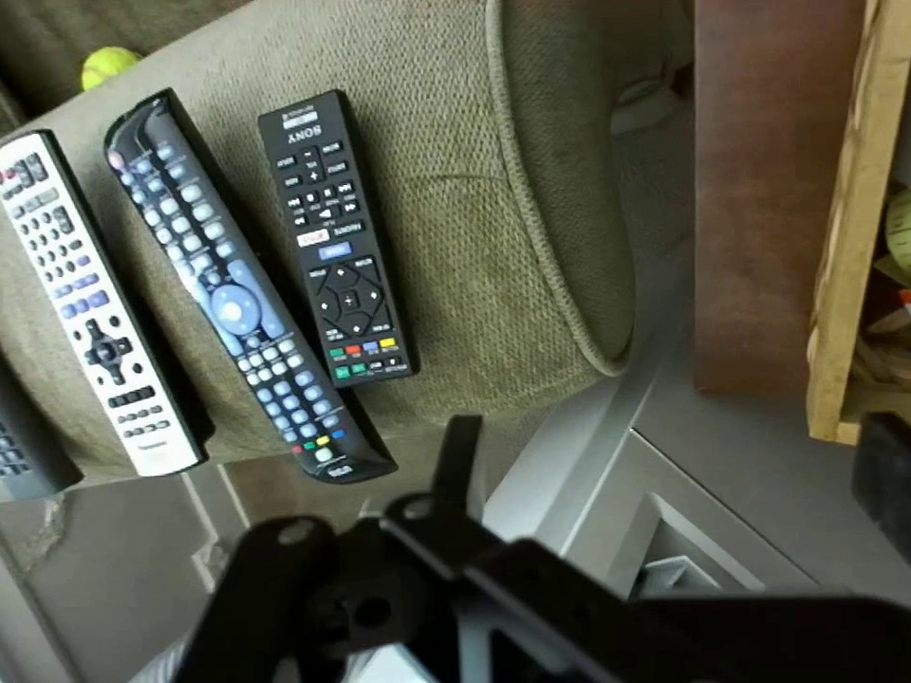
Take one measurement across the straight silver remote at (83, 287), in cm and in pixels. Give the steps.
True span ≈ 19.2 cm
Endpoints: (13, 138), (171, 474)
Span in pixels = √((171 - 13)² + (474 - 138)²) = 371 px
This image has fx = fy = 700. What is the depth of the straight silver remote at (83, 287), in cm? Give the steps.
Distance from the camera = focal length × true span / span in pixels = 700 × 19.2 / 371 = 36.2 cm
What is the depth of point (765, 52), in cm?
36.5
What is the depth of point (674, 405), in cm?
42.0
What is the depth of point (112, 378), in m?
0.39
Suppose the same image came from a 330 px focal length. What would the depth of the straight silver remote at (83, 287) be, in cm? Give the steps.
Distance from the camera = focal length × true span / span in pixels = 330 × 19.2 / 371 = 17.1 cm
